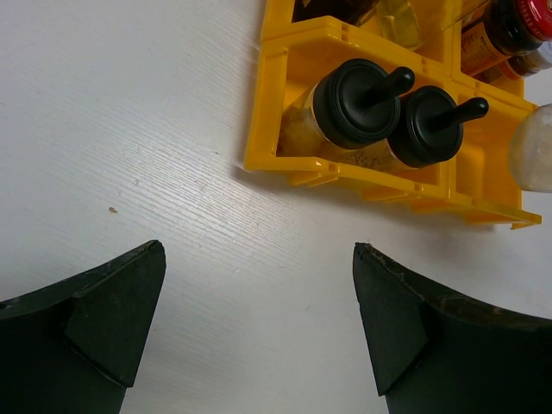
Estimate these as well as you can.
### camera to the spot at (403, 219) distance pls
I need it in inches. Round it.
~15 inches

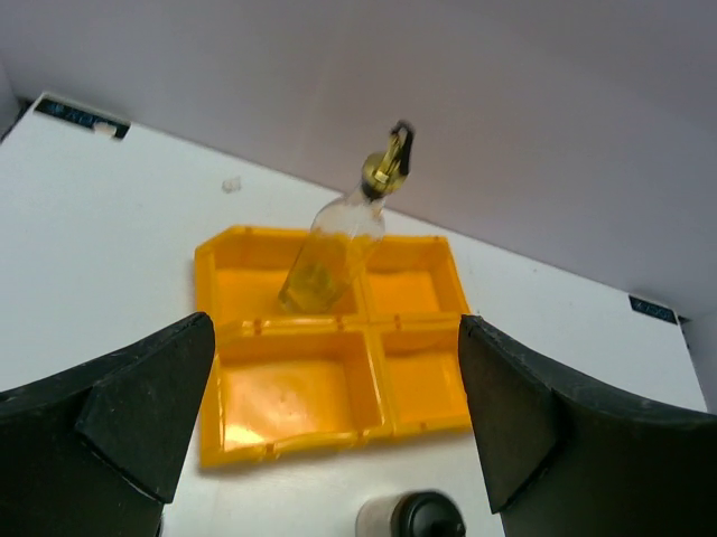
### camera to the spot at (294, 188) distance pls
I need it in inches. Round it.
~25 inches

